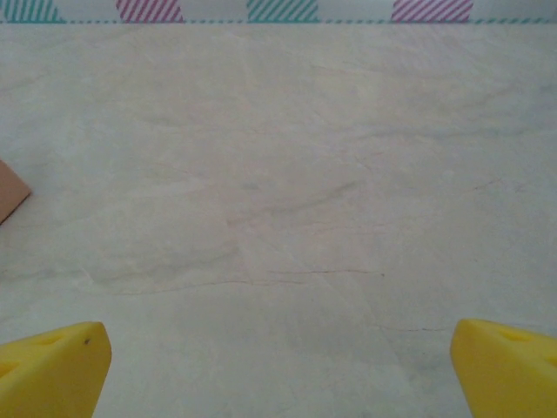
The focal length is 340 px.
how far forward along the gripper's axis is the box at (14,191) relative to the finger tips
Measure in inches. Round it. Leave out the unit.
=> 6
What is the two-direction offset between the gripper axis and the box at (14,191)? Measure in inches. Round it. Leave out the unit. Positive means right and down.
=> [-8, 1]
